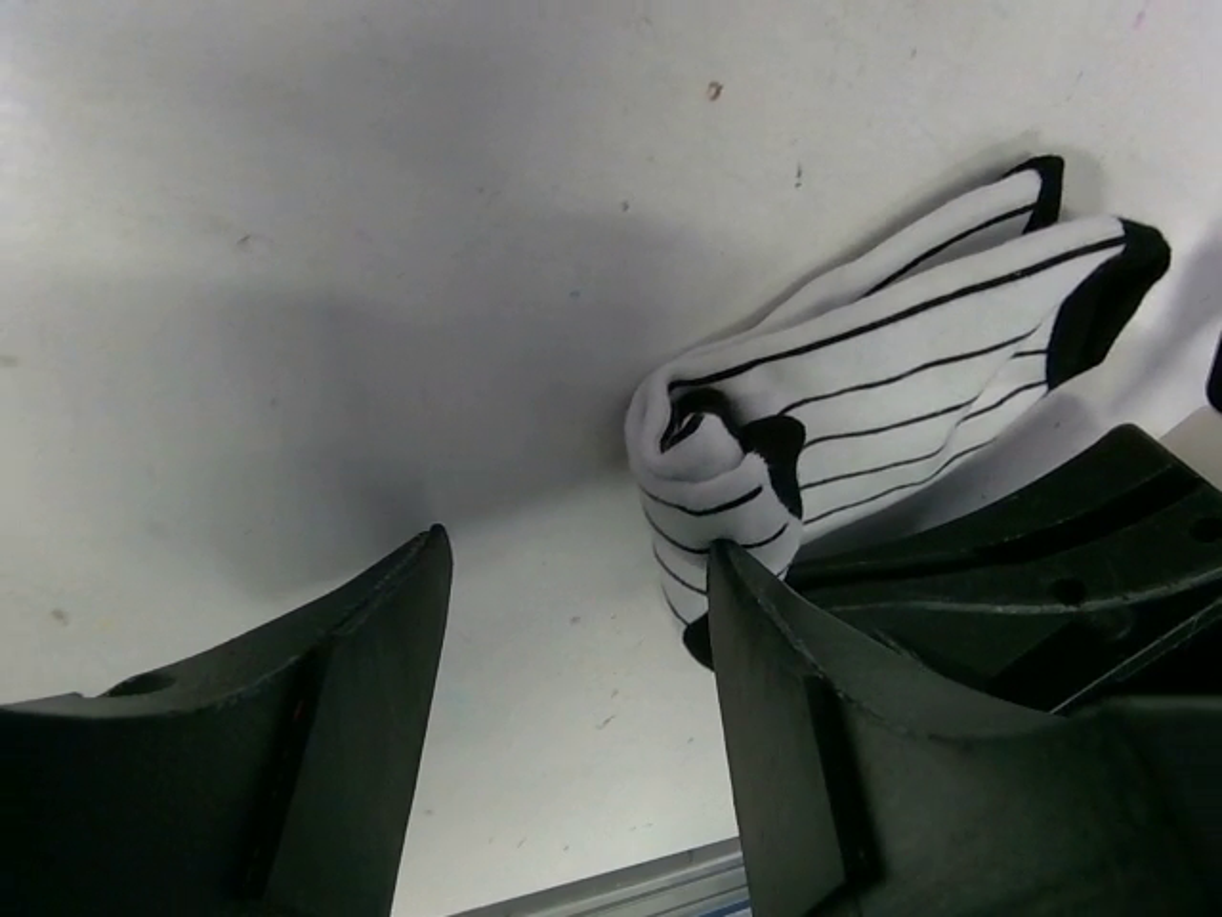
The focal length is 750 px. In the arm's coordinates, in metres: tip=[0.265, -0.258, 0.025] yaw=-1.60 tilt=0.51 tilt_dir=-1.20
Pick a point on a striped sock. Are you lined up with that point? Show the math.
Striped sock: pixel (898, 363)
Spot straight below the gripper: (544, 498)
Error right in the picture ≈ 0.081 m
Error up in the picture ≈ 0.020 m
Picture right, in the arm's axes = (cos(yaw), sin(yaw)) = (cos(-1.60), sin(-1.60)) = (-0.029, -1.000)
Picture up, in the arm's axes = (-sin(yaw), cos(yaw)) = (1.000, -0.029)
Move = error right · picture right + error up · picture up = 0.081 · (-0.029, -1.000) + 0.020 · (1.000, -0.029) = (0.018, -0.082) m
New position = tip + move = (0.265, -0.258) + (0.018, -0.082) = (0.283, -0.340) m
Length of the move = √(0.018² + (-0.082)²) = 0.084 m
Lined up (within 0.02 m)? 0.084 ≥ 0.02, so no
